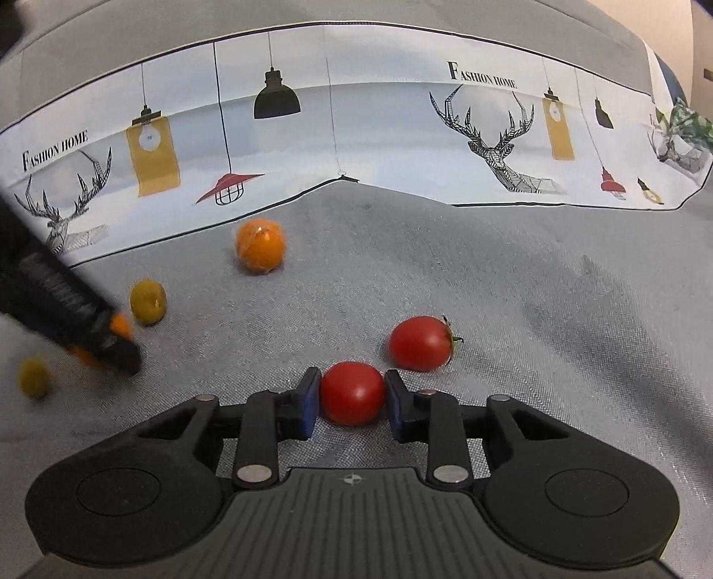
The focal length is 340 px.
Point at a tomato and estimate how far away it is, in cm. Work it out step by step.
Position in the image: (352, 390)
Endpoints: (352, 361), (352, 426)
Size in pixels = 426 - 361 = 65 px
True size: about 2.5 cm
Distance from the camera = focal length * true size / size in pixels = 340 * 2.5 / 65 = 13.1 cm
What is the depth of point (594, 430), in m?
0.123
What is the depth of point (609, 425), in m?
0.123
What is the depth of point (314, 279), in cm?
21.6
